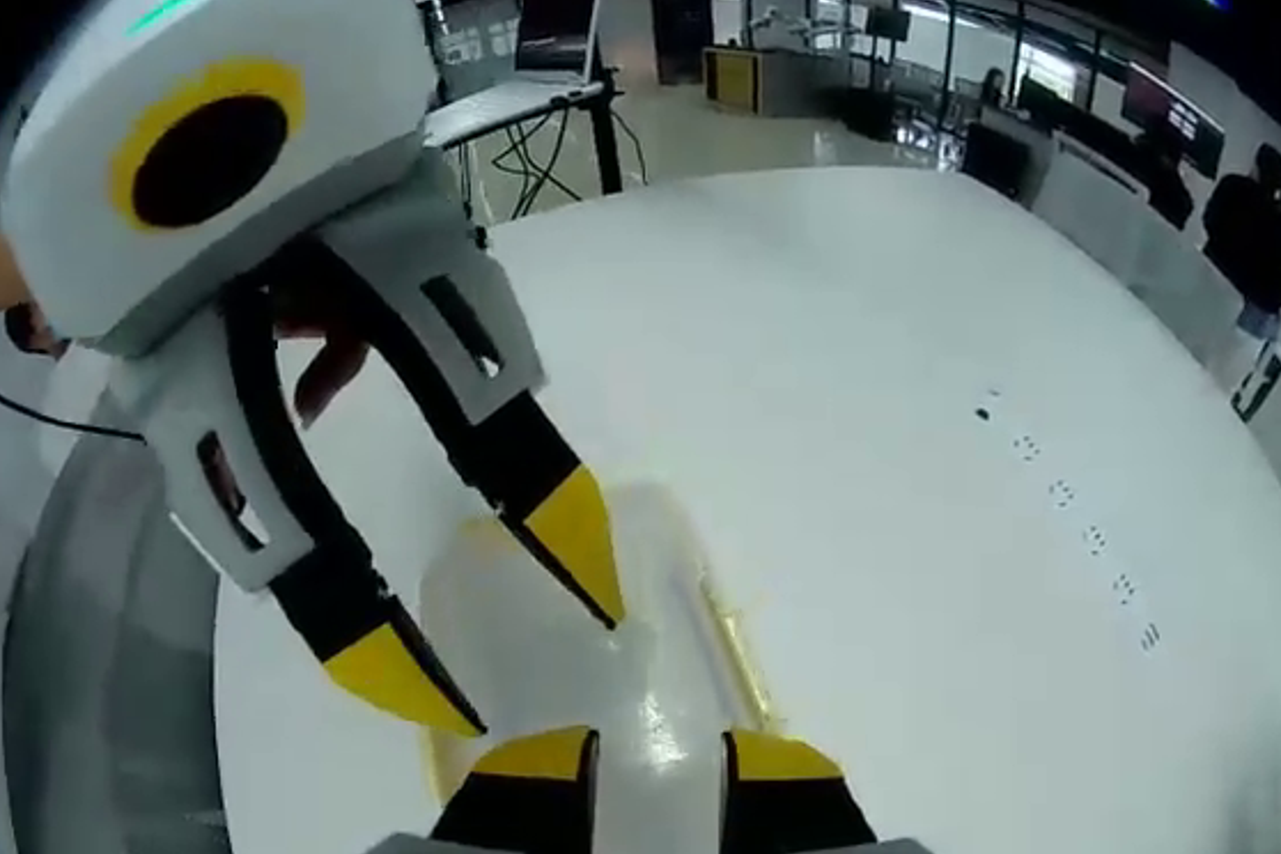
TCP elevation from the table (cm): 9.2
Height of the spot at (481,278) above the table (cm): 18.0
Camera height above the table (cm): 22.9
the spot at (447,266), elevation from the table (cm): 18.5
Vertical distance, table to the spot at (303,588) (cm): 15.2
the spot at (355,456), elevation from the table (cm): 0.0
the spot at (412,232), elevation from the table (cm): 19.5
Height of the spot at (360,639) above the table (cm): 13.8
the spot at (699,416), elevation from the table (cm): 0.0
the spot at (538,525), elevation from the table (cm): 13.4
